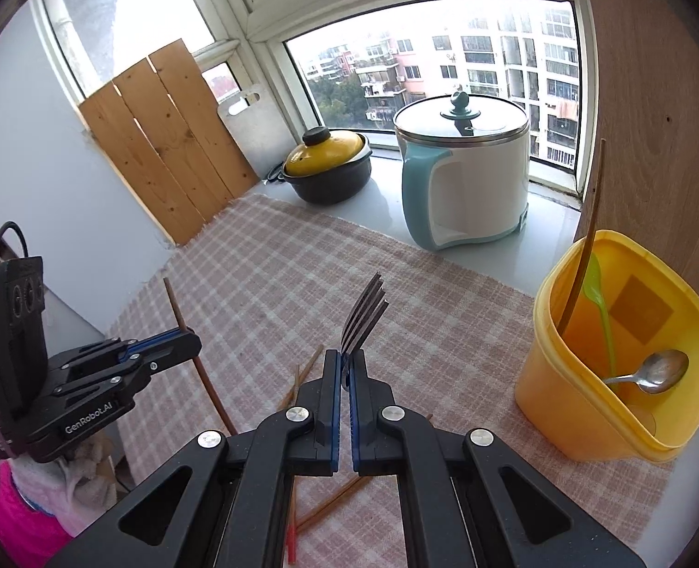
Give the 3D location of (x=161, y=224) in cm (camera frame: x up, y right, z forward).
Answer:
(13.8, -43.5, 54.2)

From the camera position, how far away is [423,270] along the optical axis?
340 millimetres

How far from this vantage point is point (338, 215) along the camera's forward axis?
467mm

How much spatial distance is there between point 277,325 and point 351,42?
1.816 feet

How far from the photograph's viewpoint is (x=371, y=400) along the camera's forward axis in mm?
88

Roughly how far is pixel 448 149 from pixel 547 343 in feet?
0.673

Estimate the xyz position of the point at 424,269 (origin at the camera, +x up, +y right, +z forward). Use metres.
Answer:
(0.017, 0.091, 0.339)

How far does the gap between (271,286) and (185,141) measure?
0.418 m

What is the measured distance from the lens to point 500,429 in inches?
7.99

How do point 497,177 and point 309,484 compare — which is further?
point 497,177

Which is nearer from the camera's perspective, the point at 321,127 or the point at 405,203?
the point at 405,203

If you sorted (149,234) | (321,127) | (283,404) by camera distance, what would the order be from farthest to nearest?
(149,234), (321,127), (283,404)

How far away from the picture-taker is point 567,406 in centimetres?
12.2

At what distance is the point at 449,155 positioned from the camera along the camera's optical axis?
244mm

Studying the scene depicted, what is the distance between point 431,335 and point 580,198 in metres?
0.336

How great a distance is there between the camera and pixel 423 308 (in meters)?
0.307

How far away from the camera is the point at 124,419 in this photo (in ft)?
1.079

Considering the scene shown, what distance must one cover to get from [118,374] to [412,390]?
243 mm

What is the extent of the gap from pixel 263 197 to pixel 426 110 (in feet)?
1.360

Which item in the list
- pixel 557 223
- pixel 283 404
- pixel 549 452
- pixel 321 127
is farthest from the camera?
pixel 321 127

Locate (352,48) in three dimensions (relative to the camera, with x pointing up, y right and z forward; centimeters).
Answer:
(48.0, 0.8, 43.3)

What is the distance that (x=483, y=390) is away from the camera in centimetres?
23.1

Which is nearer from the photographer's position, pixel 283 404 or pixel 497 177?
pixel 497 177
